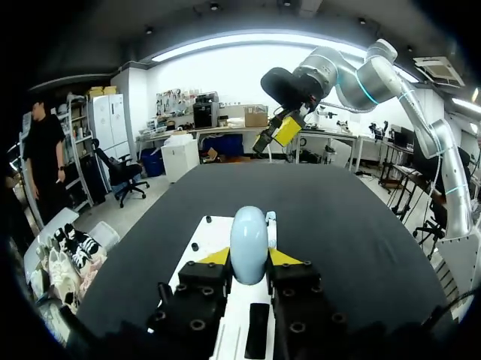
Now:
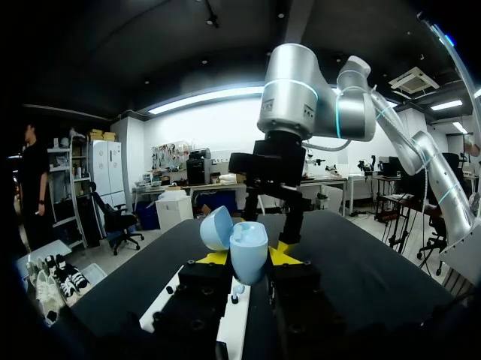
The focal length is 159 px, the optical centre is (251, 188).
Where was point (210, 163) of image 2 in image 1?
[217, 107]
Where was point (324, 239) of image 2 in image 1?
[340, 196]
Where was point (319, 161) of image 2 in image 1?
[330, 114]
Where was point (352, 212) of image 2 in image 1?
[357, 171]
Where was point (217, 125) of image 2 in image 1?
[226, 69]
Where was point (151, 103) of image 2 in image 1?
[154, 51]
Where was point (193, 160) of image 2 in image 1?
[200, 104]
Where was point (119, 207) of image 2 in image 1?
[123, 158]
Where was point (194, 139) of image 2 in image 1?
[201, 84]
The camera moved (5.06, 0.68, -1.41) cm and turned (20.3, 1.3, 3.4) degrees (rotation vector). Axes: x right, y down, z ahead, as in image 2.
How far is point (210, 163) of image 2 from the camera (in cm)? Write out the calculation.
Match in image 1: (217, 107)
Lens distortion: too large to triangulate
Depth by eye ~ 284.8 cm
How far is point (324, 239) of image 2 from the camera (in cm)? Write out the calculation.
Match in image 1: (340, 196)
Lens distortion: too large to triangulate
Depth by eye ~ 40.0 cm
